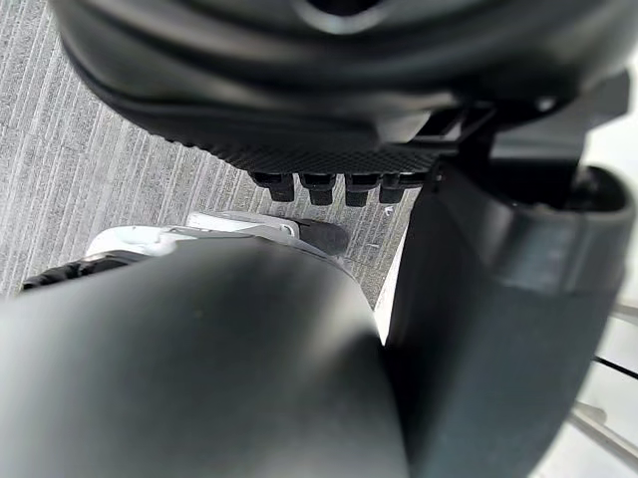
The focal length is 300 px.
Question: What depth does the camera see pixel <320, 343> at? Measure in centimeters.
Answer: approximately 7.8 cm

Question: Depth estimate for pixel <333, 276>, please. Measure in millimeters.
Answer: approximately 121 mm

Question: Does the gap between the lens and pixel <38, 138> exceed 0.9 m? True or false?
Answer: false

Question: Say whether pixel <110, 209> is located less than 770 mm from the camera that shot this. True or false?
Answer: true

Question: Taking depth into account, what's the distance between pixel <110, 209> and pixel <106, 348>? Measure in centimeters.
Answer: approximately 68.1 cm

